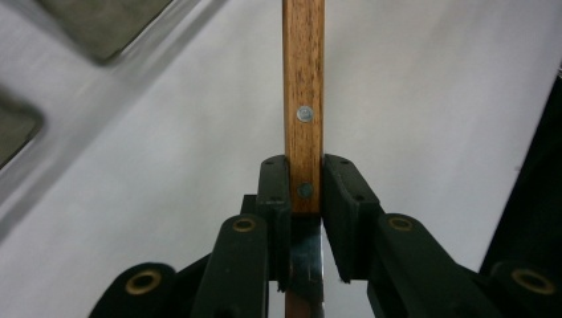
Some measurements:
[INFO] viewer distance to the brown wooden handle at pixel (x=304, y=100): 9 cm
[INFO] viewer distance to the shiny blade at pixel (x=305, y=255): 9 cm
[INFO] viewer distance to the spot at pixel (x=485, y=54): 20 cm
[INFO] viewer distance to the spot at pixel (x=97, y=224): 14 cm
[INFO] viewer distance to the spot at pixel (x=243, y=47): 18 cm
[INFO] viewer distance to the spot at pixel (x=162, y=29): 17 cm
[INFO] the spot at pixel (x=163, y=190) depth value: 15 cm
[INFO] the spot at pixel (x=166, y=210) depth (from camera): 15 cm
